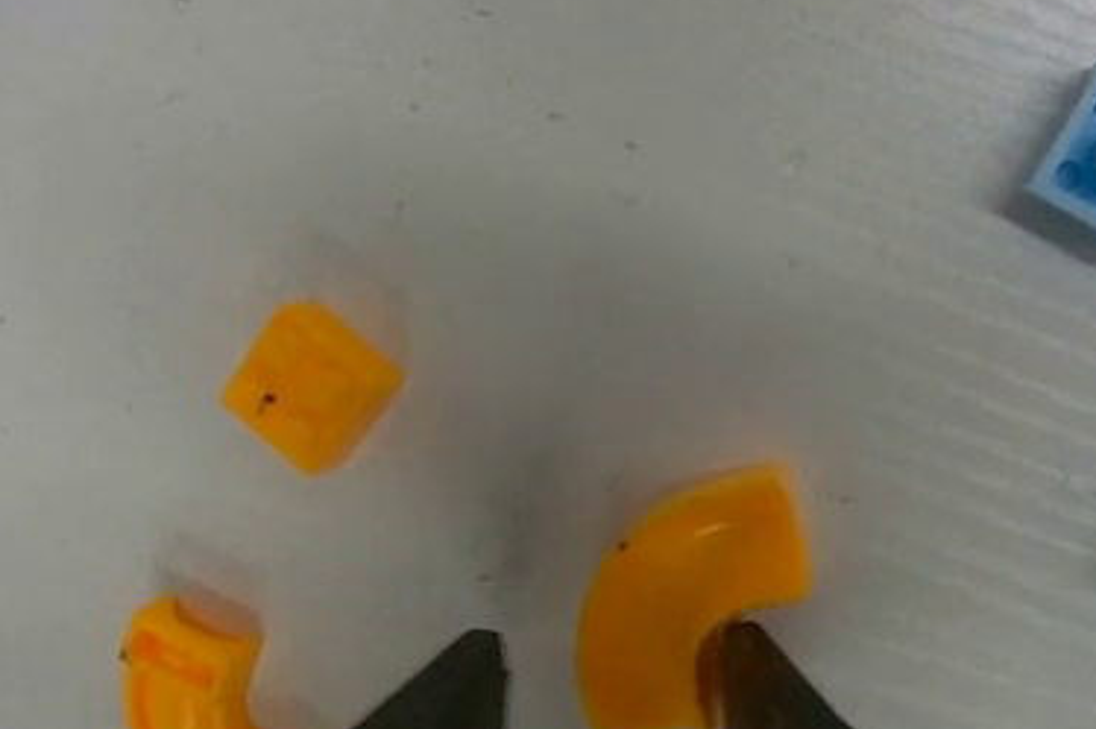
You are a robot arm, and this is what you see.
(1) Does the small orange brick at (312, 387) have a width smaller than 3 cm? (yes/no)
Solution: yes
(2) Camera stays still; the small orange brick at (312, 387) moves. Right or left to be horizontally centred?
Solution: right
